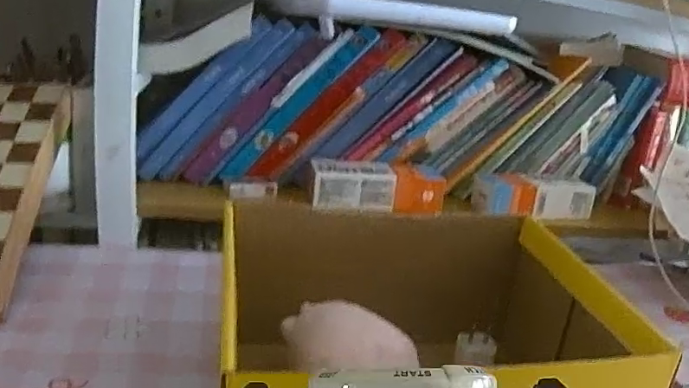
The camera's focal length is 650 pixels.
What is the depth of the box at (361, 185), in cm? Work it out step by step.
Actual size ≈ 15.0 cm
Opposite edges: (311, 183), (446, 191)
Apparent size = √((446 - 311)² + (191 - 183)²) = 135 px
Distance = focal length · actual size / apparent size = 650 · 15.0 / 135 = 72.2 cm
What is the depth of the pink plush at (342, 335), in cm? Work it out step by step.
Actual size ≈ 7.8 cm
Opposite edges: (284, 338), (404, 333)
Apparent size = √((404 - 284)² + (338 - 333)²) = 120 px
Distance = focal length · actual size / apparent size = 650 · 7.8 / 120 = 42.2 cm
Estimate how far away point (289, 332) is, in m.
0.419
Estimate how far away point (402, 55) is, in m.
0.707
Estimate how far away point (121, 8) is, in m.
0.534
